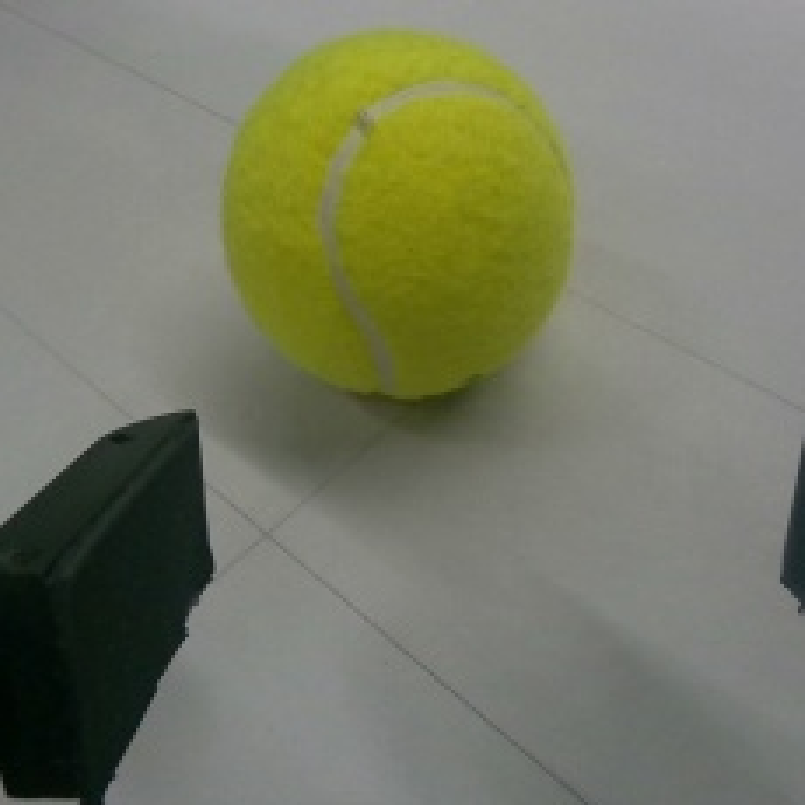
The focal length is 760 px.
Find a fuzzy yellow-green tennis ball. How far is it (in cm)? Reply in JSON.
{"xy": [397, 176], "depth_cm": 11.6}
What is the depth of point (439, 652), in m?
0.13
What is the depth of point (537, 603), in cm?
13.2
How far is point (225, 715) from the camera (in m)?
0.12
